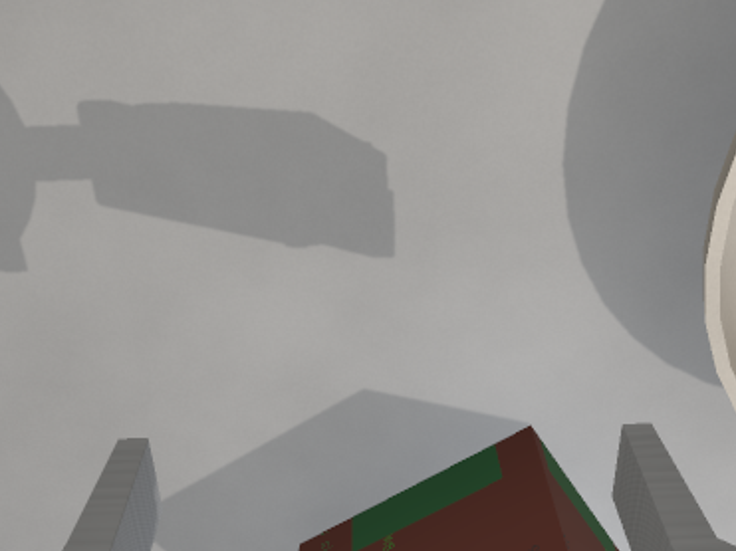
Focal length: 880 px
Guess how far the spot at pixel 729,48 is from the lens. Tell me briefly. Close to 190 mm.
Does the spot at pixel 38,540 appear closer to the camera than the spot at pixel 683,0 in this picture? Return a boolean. False
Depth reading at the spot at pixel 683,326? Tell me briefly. It's about 221 mm away.
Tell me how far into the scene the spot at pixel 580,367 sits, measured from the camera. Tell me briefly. 227 mm or so.
